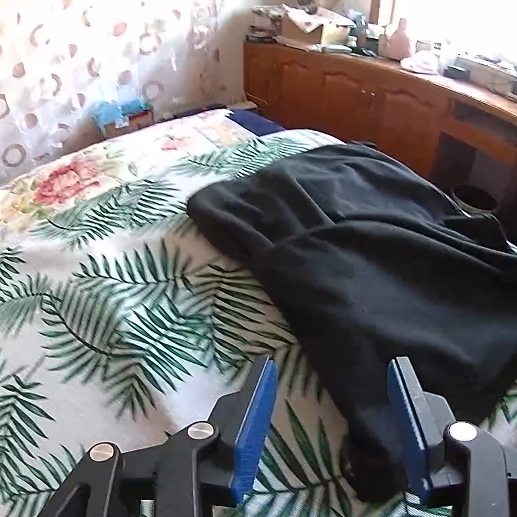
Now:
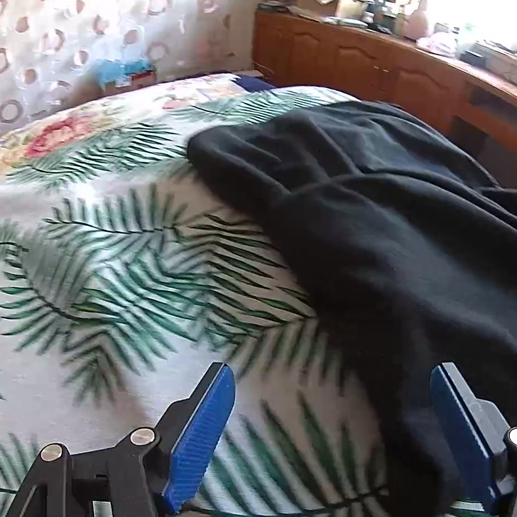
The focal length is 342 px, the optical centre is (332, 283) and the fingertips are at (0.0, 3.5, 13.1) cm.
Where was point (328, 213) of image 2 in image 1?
[301, 261]
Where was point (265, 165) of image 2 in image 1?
[252, 219]
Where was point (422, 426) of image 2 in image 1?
[375, 422]
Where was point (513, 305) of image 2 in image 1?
[462, 321]
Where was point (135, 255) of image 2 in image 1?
[154, 301]
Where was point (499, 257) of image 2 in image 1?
[451, 282]
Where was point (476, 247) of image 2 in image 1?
[429, 275]
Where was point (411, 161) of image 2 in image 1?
[378, 201]
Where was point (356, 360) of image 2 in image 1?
[328, 374]
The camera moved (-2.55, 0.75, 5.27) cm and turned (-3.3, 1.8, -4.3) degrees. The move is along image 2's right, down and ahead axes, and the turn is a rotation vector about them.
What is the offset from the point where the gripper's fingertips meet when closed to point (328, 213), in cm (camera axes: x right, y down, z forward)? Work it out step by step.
In image 1: (301, 261)
Lens distortion: small
With the camera's turn undone = (301, 261) rotated by (3.3, -1.8, 4.3) degrees = (292, 238)
Parallax in x = 292 - 328 = -36 px
Pixels from centre = 292 - 332 = -40 px
Depth = (focal length × move right - pixels from centre × move ahead) / parallax = (342 × (-2.55) - (-40) × 5.27) / (-36) = (-872.1 - (-210.8)) / (-36) = -661.3 / (-36) = 18.4 cm
Right of the camera = (x - centre x) × depth / focal length = (328 - 332) × 18.4 / 342 = -0.2 cm
Down from the camera = (y - centre y) × depth / focal length = (213 - 283) × 18.4 / 342 = -3.8 cm
From the fingertips = (right, down, depth) - fingertips = (-0.2, -3.8, 18.4) - (0.0, 3.5, 13.1) = (-0.2, -7.3, 5.3) cm
If I closed now, would that point be between the fingertips? no
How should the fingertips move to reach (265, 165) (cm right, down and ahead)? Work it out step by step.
In image 1: (252, 219)
Lens distortion: too large to triangulate
Depth ≈ 23.4 cm
Right of the camera ≈ -4.8 cm
Down from the camera ≈ -8.5 cm
From the fingertips = (right, down, depth) - fingertips = (-4.8, -8.5, 23.4) - (0.0, 3.5, 13.1) = (-4.8, -12.0, 10.3) cm
If I closed now, would that point be between the fingertips? no
